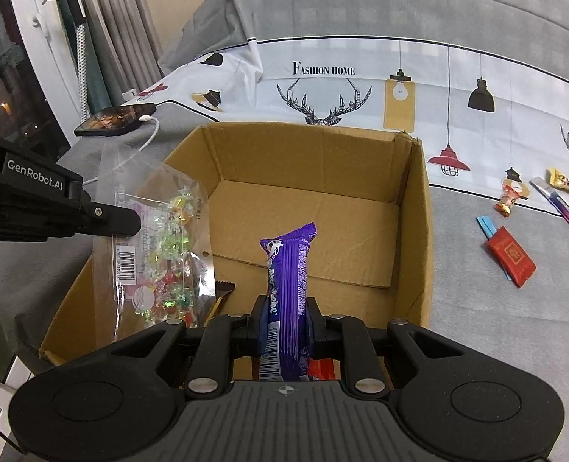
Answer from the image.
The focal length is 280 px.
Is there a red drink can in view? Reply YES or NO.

NO

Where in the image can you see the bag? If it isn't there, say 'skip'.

(161, 249)

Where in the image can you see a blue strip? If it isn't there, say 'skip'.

(487, 226)

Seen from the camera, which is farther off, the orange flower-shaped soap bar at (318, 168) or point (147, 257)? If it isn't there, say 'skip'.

skip

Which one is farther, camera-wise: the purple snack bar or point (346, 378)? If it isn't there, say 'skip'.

purple snack bar

